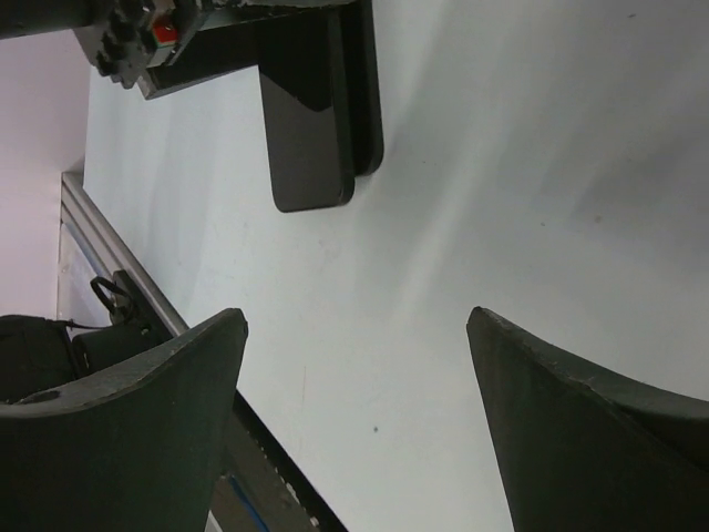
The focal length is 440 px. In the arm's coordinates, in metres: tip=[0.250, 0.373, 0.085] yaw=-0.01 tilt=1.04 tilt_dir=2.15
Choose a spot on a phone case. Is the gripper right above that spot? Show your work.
Phone case: at (371, 100)
Where the gripper would land: (459, 287)
Offset right in the image ≈ -0.046 m
Offset up in the image ≈ 0.091 m
Image right, in the arm's axes = (cos(yaw), sin(yaw)) = (cos(-0.01), sin(-0.01)) = (1.000, -0.010)
Image up, in the arm's axes = (-sin(yaw), cos(yaw)) = (0.010, 1.000)
Move = offset right × image right + offset up × image up = -0.046 × (1.000, -0.010) + 0.091 × (0.010, 1.000) = (-0.045, 0.091) m
New position = tip + move = (0.250, 0.373) + (-0.045, 0.091) = (0.205, 0.464) m
Length of the move = √((-0.045)² + 0.091²) = 0.102 m
Lined up (within 0.02 m)? 0.102 ≥ 0.02, so no
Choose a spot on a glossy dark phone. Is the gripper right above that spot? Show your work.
Glossy dark phone: at (301, 123)
Where the gripper would land: (459, 287)
Offset right in the image ≈ -0.083 m
Offset up in the image ≈ 0.082 m
Image right, in the arm's axes = (cos(yaw), sin(yaw)) = (cos(-0.01), sin(-0.01)) = (1.000, -0.010)
Image up, in the arm's axes = (-sin(yaw), cos(yaw)) = (0.010, 1.000)
Move = offset right × image right + offset up × image up = -0.083 × (1.000, -0.010) + 0.082 × (0.010, 1.000) = (-0.082, 0.083) m
New position = tip + move = (0.250, 0.373) + (-0.082, 0.083) = (0.168, 0.456) m
Length of the move = √((-0.082)² + 0.083²) = 0.117 m
Lined up (within 0.02 m)? 0.117 ≥ 0.02, so no
